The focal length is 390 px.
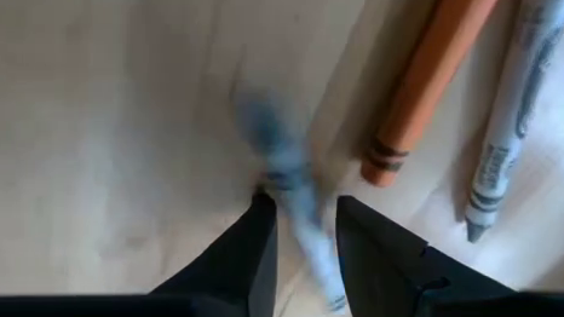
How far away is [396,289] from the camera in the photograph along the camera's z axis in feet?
0.222

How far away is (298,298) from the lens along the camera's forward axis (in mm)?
144

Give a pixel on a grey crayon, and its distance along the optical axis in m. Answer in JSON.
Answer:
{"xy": [521, 71], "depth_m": 0.088}

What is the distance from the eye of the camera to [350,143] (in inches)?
3.95

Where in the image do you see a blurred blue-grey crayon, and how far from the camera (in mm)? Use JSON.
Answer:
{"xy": [292, 200], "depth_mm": 111}

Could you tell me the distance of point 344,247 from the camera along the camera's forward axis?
96mm

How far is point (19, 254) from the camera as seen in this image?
110 mm

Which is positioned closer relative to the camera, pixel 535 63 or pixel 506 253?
pixel 535 63

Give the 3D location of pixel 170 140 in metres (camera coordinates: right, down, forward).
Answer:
(-0.026, -0.004, 0.092)

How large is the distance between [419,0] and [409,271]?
0.172ft

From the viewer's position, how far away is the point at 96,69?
0.079 m

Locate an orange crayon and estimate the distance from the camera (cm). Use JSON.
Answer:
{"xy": [437, 49], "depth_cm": 8.0}

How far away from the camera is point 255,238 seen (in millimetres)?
77

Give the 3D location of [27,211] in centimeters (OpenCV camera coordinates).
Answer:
(-6.6, 1.4, 10.0)

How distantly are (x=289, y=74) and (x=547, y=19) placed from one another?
0.054 m

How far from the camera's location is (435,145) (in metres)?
0.105

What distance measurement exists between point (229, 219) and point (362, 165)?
40mm

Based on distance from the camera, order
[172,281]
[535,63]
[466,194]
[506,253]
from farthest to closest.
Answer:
[506,253]
[466,194]
[535,63]
[172,281]

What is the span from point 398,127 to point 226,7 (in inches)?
1.83

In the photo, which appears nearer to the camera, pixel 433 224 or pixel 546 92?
pixel 546 92
